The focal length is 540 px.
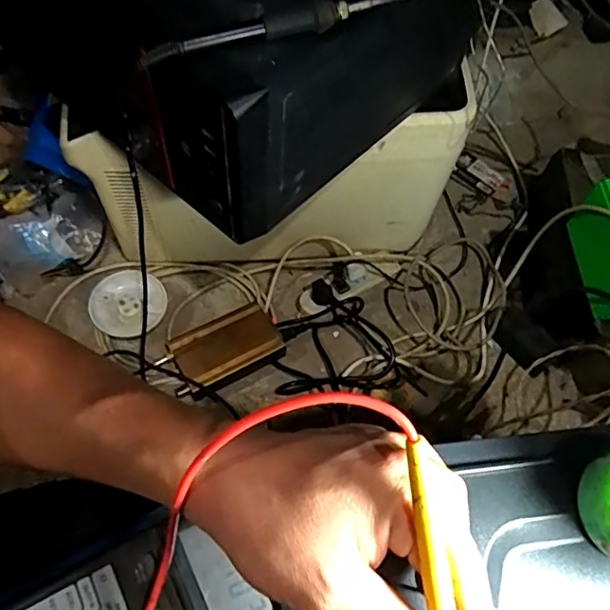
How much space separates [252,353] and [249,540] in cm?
55.7

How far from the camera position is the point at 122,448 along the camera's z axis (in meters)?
0.219

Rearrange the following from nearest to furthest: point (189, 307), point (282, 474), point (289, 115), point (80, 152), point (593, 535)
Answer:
point (282, 474) → point (593, 535) → point (289, 115) → point (80, 152) → point (189, 307)

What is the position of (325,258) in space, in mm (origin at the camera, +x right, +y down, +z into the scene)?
(32, -75, 849)

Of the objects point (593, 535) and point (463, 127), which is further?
point (463, 127)

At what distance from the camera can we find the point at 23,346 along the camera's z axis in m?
0.244

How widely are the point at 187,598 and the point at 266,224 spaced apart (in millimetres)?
331

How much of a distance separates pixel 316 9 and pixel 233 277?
533 mm

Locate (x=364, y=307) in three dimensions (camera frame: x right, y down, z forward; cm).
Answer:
(9.1, 0.3, 81.9)

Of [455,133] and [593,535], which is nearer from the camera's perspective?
[593,535]

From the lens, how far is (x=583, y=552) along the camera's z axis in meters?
0.269

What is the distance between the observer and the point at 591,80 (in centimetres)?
105.3

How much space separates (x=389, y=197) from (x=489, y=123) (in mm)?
396

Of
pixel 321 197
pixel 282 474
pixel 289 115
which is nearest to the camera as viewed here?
pixel 282 474

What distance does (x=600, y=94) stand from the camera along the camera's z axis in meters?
1.039

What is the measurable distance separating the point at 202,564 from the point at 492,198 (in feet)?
2.763

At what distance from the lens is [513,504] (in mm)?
275

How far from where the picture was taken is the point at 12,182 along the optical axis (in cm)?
80.3

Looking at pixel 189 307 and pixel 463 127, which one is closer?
pixel 463 127

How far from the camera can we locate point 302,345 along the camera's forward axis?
834 millimetres

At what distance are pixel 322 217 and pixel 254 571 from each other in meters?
0.601

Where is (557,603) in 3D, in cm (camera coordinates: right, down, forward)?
(12.1, 14.3, 25.9)

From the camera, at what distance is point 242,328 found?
30.02 inches
